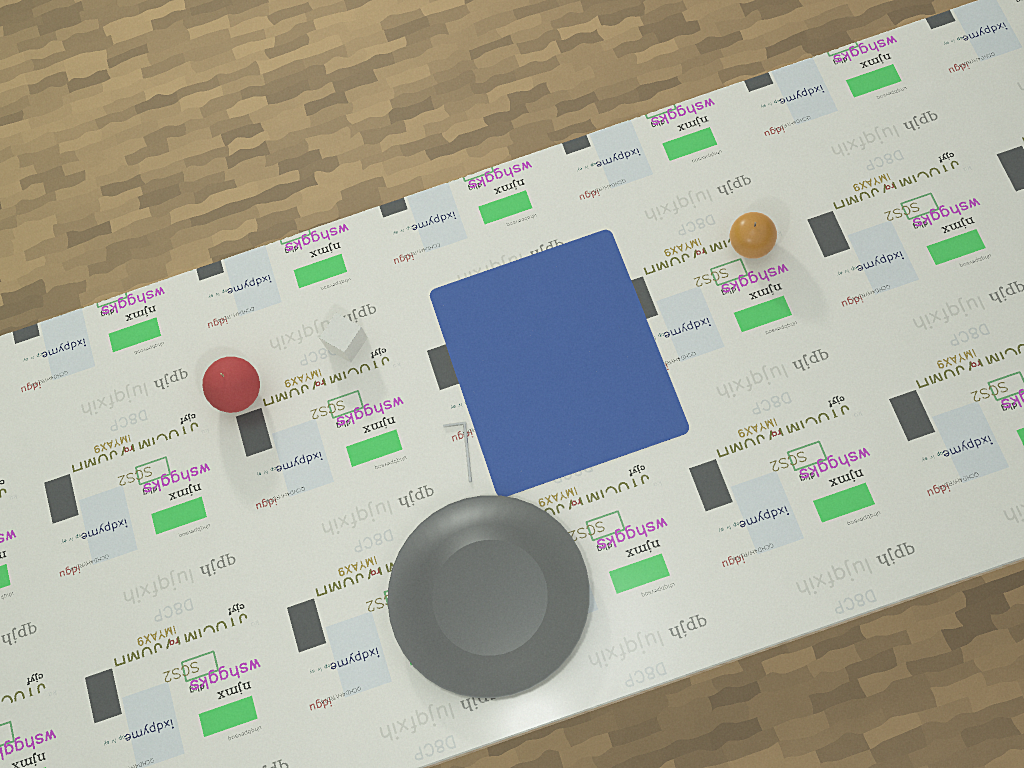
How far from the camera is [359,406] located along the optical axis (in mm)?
1856

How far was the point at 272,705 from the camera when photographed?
1734 mm

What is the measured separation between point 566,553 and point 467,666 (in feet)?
0.638

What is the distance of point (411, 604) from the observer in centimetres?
174.5

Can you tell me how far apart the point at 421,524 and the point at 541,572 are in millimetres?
172

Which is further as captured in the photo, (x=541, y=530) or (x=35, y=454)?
(x=35, y=454)

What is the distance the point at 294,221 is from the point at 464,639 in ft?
4.819

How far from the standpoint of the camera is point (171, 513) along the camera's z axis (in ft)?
6.015

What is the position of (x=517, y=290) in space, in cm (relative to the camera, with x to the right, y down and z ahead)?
(0.8, -13.3, 188.8)

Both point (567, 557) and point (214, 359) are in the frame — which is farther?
point (214, 359)

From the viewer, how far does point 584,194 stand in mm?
1927

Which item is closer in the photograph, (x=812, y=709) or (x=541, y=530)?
(x=541, y=530)

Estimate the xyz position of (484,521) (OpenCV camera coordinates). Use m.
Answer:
(-0.037, 0.184, 1.773)

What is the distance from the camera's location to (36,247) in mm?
3000

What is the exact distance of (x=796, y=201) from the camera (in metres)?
1.890

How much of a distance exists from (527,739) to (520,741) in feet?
0.046

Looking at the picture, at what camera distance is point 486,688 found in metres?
1.693
